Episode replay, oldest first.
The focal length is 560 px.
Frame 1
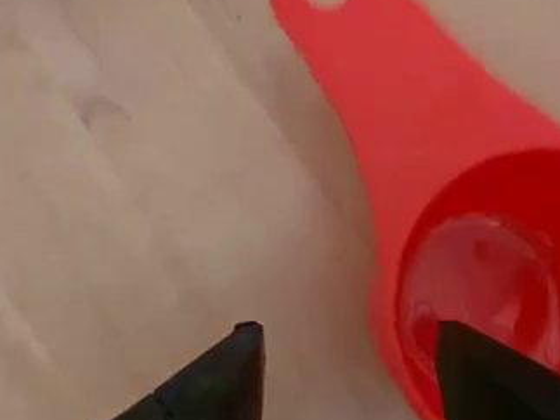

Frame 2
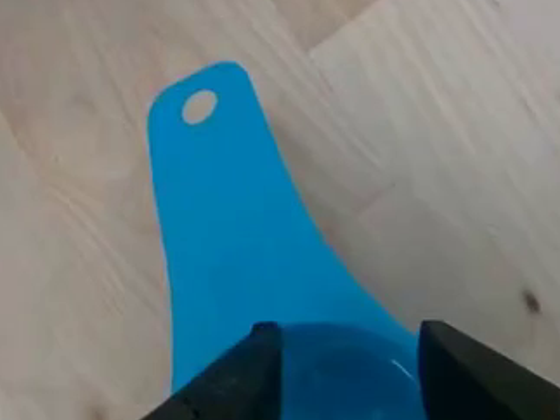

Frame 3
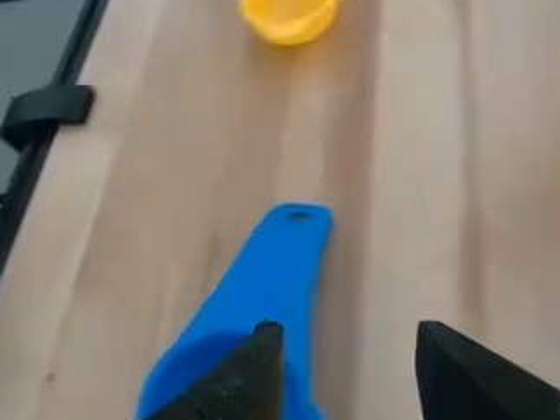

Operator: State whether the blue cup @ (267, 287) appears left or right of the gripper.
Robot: left
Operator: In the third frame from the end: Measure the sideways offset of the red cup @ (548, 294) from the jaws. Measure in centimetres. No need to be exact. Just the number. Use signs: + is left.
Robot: -6
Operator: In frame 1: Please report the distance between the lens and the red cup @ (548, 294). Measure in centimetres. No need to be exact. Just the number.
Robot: 15
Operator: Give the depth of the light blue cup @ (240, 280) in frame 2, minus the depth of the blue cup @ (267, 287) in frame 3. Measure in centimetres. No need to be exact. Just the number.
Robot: -7
